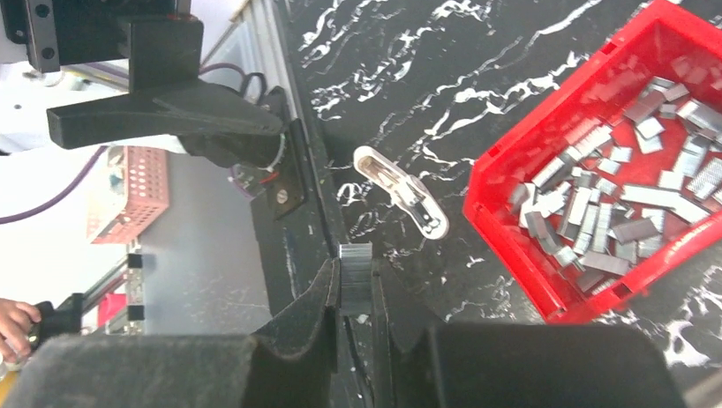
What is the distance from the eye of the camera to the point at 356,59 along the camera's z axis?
0.480 meters

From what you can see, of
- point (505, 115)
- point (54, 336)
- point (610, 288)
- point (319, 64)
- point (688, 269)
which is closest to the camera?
point (610, 288)

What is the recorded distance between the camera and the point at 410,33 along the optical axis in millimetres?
429

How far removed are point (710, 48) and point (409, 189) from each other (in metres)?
0.232

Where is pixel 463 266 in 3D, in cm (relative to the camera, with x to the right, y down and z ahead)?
(9.3, 5.7, 34.5)

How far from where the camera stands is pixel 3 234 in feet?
3.763

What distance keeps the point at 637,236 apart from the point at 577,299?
0.058 meters

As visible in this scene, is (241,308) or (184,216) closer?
(241,308)

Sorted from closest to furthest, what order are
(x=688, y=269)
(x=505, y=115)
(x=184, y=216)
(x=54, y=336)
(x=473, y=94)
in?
1. (x=688, y=269)
2. (x=505, y=115)
3. (x=473, y=94)
4. (x=184, y=216)
5. (x=54, y=336)

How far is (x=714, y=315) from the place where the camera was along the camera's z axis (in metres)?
0.234

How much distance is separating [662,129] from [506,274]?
0.152 meters

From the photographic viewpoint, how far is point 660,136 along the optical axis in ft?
0.866

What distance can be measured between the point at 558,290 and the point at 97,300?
3.228 ft

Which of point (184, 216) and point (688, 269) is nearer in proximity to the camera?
point (688, 269)

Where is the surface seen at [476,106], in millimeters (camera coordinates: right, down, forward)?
(110, -93, 363)

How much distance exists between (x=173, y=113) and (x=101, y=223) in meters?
0.655

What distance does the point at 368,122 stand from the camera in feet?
1.474

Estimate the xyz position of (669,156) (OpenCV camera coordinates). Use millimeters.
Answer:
(212, -33, 259)

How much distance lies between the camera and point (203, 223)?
653 mm

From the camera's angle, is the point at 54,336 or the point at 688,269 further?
the point at 54,336

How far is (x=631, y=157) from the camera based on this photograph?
27.3 centimetres

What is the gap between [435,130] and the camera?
0.388 m

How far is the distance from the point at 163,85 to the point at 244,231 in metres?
0.354
